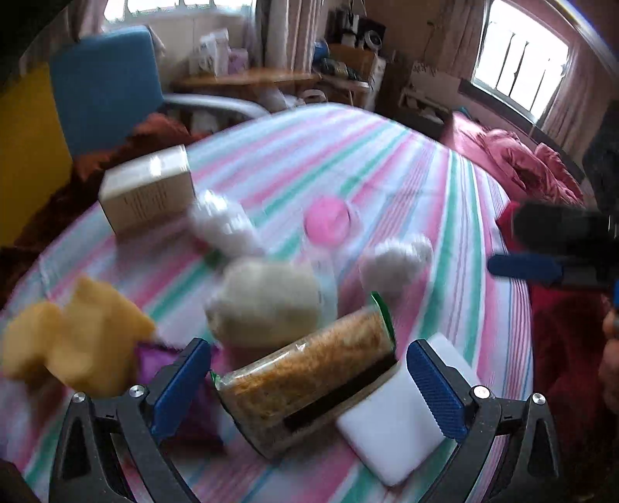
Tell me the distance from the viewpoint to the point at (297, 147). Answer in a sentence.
The distance between the lens and the point at (297, 147) is 0.329 m.
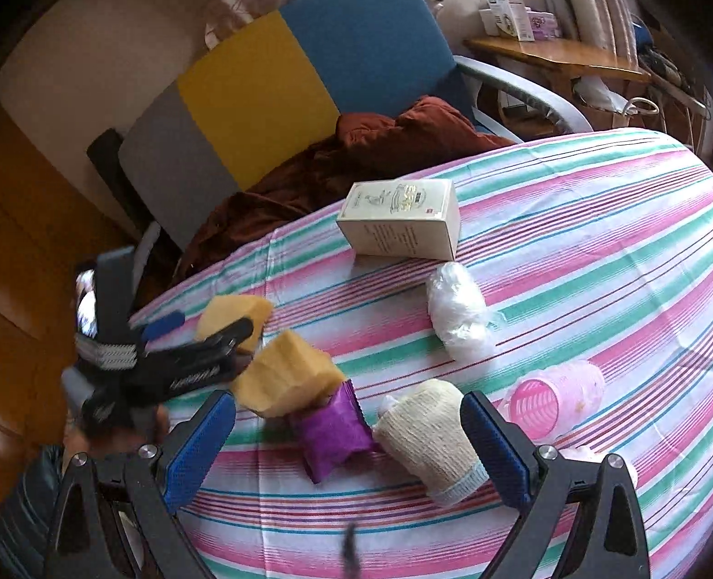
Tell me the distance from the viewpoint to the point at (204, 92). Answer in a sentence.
The distance between the lens and the point at (204, 92) is 0.581 m.
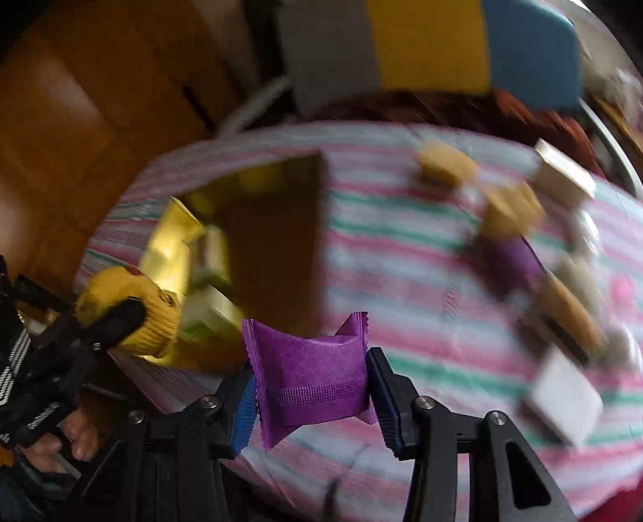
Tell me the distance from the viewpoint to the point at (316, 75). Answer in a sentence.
The distance between the lens and the point at (316, 75) is 0.795 m.
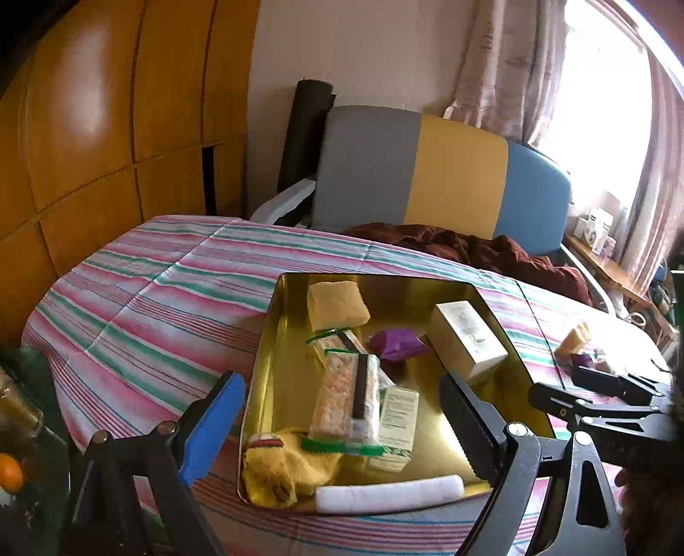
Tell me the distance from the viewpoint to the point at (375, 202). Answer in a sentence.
The distance between the lens and the point at (375, 202) is 0.980 m.
